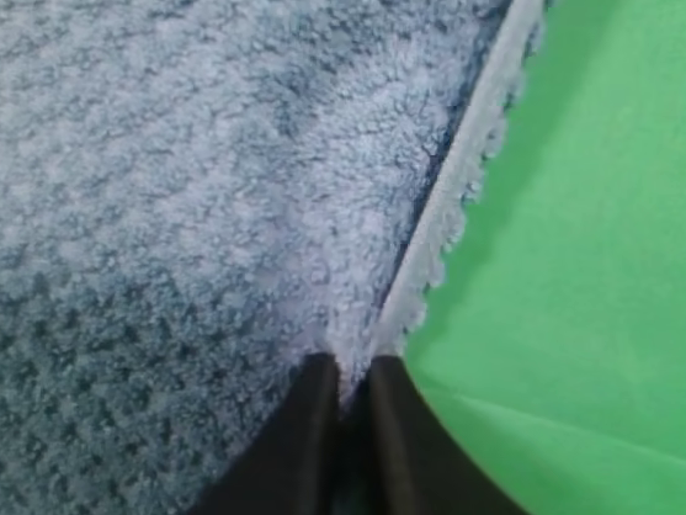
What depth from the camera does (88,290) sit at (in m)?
0.147

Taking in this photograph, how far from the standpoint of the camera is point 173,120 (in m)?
0.145

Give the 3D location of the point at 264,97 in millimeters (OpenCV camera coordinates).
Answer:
(-15, -30, 143)

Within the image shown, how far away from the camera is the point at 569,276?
0.142m

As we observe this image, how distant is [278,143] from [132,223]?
3.3cm

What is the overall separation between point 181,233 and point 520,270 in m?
0.066

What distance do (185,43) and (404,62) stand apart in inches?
1.66

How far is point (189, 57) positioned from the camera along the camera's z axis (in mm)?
144

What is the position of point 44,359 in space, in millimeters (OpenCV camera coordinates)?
(-59, 20, 148)

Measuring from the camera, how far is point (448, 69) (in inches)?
5.46

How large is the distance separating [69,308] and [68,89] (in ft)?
0.140

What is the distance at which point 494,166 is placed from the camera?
14.2 centimetres

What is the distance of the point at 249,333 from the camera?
14.5 cm

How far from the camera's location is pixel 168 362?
14.6 centimetres

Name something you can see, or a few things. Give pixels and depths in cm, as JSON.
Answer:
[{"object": "towel", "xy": [143, 134], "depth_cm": 14.6}]
